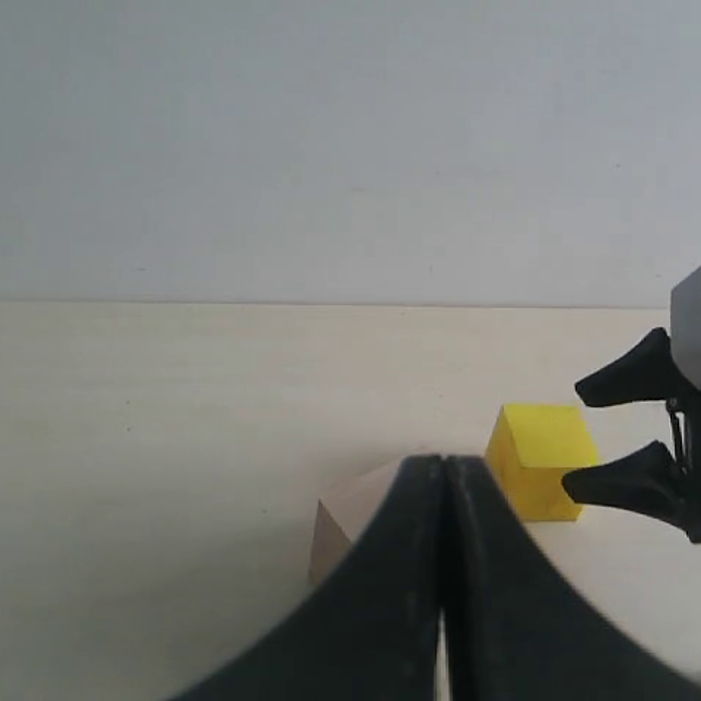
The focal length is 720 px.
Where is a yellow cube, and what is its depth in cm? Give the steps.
Location: (541, 441)
Edge pixels: (542, 405), (542, 520)
Apparent span = 520 - 405 = 115 px
Actual span: about 8.2 cm
Depth = focal length * actual span / apparent span = 720 * 8.2 / 115 = 51.3 cm
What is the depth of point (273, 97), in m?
0.549
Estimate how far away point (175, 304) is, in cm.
63.8
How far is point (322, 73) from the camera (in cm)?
54.7
